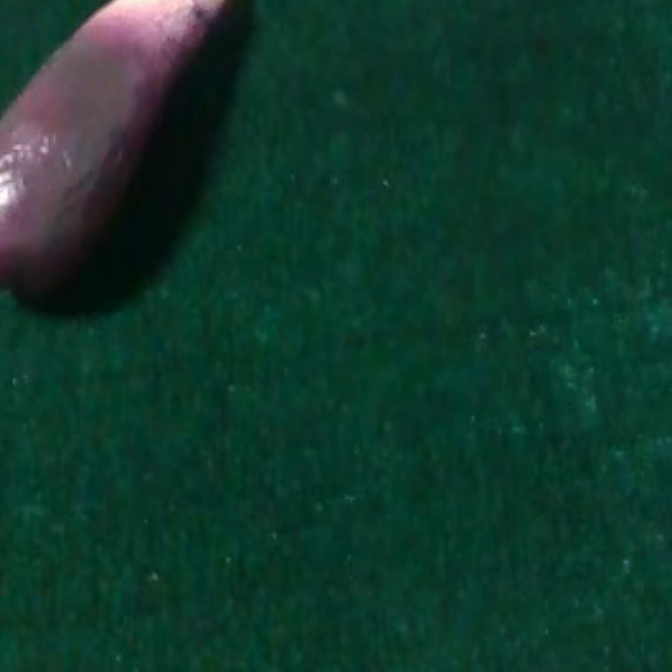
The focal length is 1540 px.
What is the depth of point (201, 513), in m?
0.438
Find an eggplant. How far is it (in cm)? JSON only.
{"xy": [54, 168], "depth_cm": 47.3}
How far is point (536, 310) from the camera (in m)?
0.482
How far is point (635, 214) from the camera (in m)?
0.508
